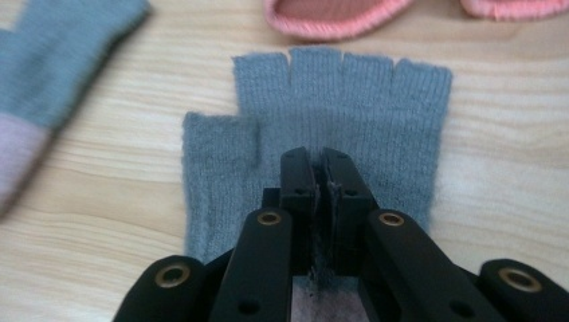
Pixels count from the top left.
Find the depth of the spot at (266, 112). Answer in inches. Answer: Around 4.2 inches.
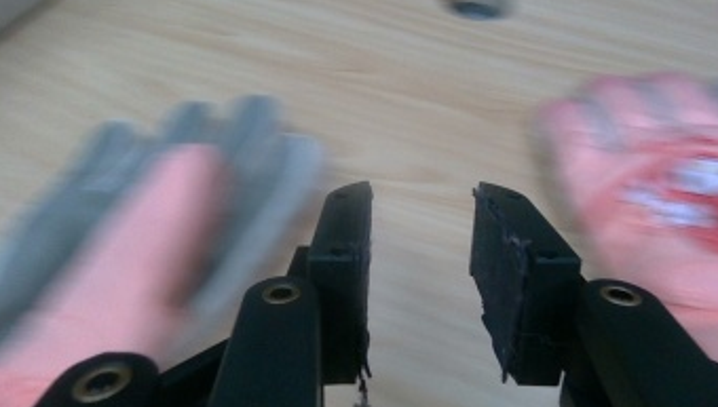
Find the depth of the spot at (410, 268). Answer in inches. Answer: Around 8.2 inches.
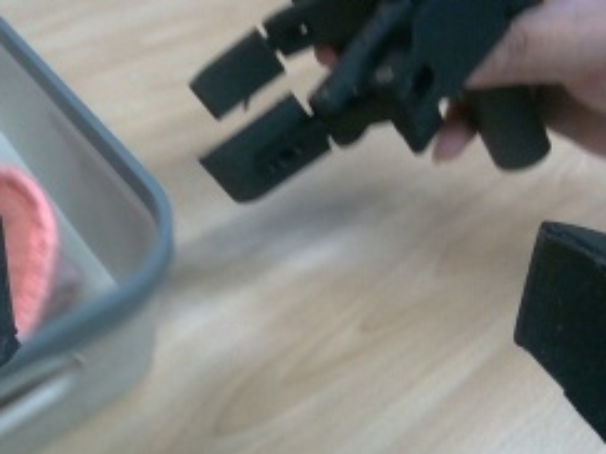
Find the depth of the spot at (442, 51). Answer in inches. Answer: Around 6.8 inches.
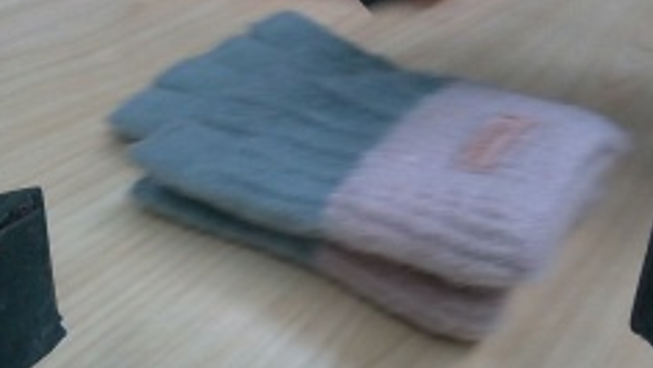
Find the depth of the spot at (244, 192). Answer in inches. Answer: Around 6.8 inches.
